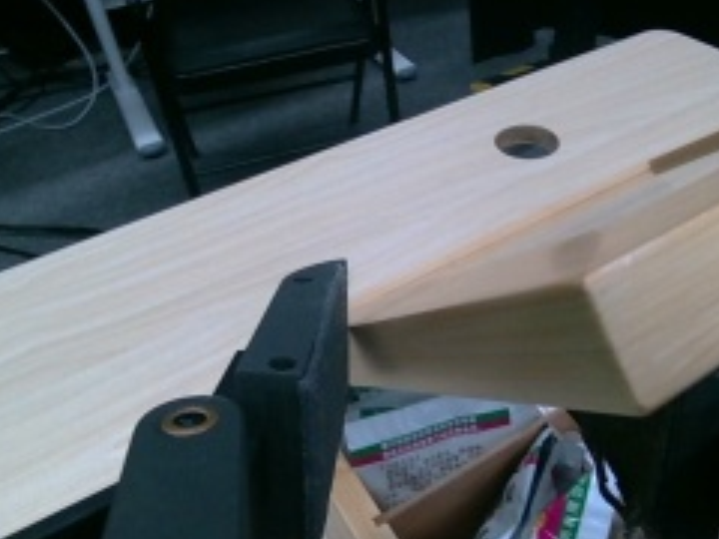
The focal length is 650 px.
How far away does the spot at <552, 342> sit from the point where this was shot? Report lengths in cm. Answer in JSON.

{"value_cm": 6.5}

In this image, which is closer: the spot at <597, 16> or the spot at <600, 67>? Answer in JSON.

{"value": "spot at <600, 67>"}

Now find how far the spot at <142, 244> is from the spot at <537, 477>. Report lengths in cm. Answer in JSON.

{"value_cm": 32.5}

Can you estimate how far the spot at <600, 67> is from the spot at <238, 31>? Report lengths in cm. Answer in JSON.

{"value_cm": 81.2}

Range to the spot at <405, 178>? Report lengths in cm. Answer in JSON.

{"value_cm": 48.1}

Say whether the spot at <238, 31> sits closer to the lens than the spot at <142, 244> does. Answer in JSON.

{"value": false}

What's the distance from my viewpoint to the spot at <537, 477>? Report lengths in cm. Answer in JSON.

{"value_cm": 21.6}

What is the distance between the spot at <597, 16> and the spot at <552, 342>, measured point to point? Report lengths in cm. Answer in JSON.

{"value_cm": 158.6}

